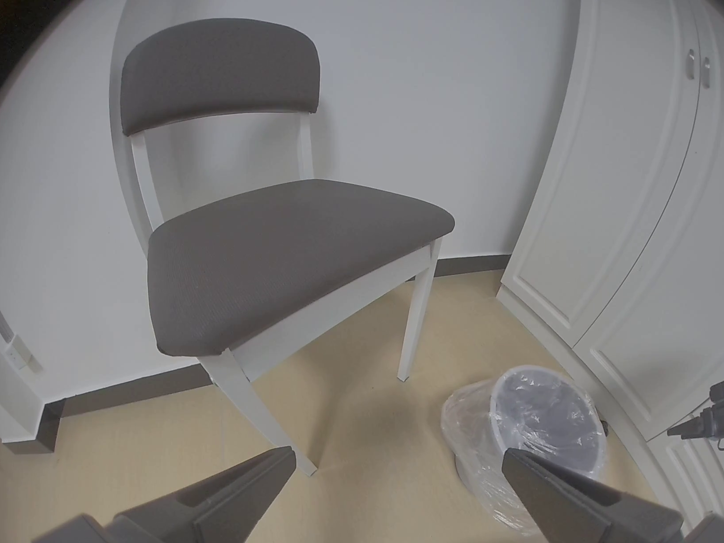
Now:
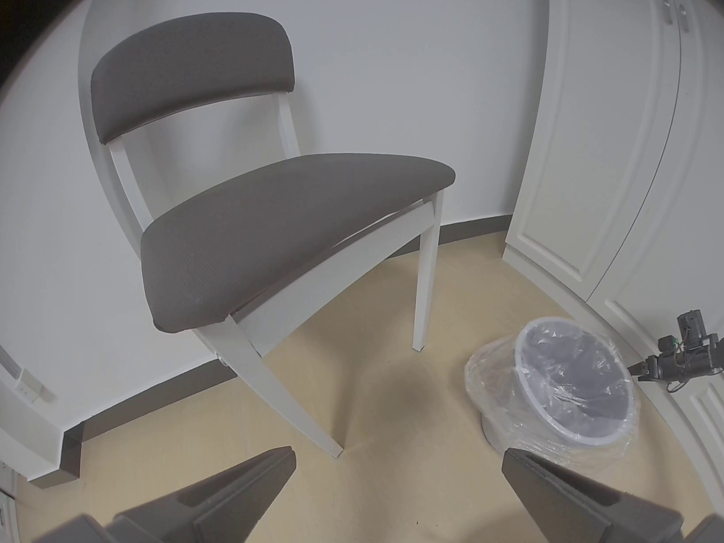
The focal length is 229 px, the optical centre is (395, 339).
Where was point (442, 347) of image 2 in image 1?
[426, 379]
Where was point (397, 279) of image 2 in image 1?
[390, 307]
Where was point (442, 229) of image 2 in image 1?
[439, 265]
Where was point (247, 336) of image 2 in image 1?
[239, 364]
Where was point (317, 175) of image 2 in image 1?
[324, 209]
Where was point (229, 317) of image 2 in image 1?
[226, 350]
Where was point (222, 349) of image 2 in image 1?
[214, 373]
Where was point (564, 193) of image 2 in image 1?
[561, 241]
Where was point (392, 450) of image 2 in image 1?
[365, 475]
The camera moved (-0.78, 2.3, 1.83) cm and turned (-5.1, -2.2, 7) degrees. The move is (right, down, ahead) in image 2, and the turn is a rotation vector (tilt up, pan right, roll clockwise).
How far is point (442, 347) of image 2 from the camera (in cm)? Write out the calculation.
Same point in image 1: (426, 379)
Lens distortion: small
Without the rotation = (426, 379) rotated by (5.1, 2.2, -7) degrees = (438, 354)
Disparity in y = 354 - 347 = 7 px, too small to triangulate
Depth ≈ 62.1 cm
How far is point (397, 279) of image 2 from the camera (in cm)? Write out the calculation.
Same point in image 1: (390, 307)
Lens distortion: small
Without the rotation = (390, 307) rotated by (5.1, 2.2, -7) degrees = (394, 286)
Disparity in y = 286 - 279 = 7 px, too small to triangulate
Depth ≈ 80.2 cm
